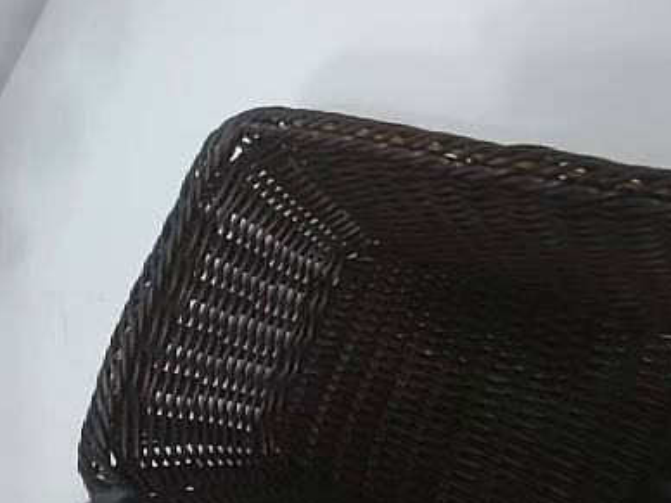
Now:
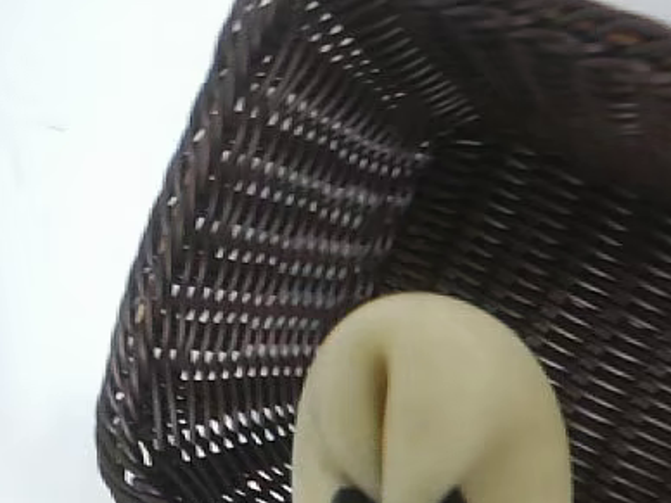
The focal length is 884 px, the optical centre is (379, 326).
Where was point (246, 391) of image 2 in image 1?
[195, 430]
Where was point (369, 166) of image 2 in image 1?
[292, 271]
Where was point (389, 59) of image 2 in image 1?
[298, 191]
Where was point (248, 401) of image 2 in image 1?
[195, 437]
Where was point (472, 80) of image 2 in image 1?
[349, 199]
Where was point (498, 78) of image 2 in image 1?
[358, 189]
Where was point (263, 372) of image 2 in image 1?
[210, 419]
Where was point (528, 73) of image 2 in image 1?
[366, 176]
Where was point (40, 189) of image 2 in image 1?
[72, 338]
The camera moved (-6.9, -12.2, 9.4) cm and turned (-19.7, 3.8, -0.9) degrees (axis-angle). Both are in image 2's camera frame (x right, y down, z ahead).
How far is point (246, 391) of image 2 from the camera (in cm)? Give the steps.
Match in image 1: (195, 430)
Lens distortion: small
With the camera's turn undone = (195, 430) rotated by (19.7, -3.8, 0.9) degrees = (129, 118)
Parallax in y = 118 - 391 = -273 px
Pixels from centre = 118 - 326 = -208 px
Depth = (focal length · move down - pixels from centre · move ahead) / parallax = (884 · (-12.2) - (-208) · 9.4) / (-273) = (-10784.8 - (-1955.2)) / (-273) = -8829.6 / (-273) = 32.3 cm
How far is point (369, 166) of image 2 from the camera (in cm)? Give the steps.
Match in image 1: (292, 271)
Lens distortion: small
With the camera's turn undone = (292, 271) rotated by (19.7, -3.8, 0.9) degrees = (225, -58)
Parallax in y = -58 - 166 = -224 px
Pixels from centre = -58 - 326 = -384 px
Depth = (focal length · move down - pixels from centre · move ahead) / parallax = (884 · (-12.2) - (-384) · 9.4) / (-224) = (-10784.8 - (-3609.6)) / (-224) = -7175.2 / (-224) = 32.0 cm
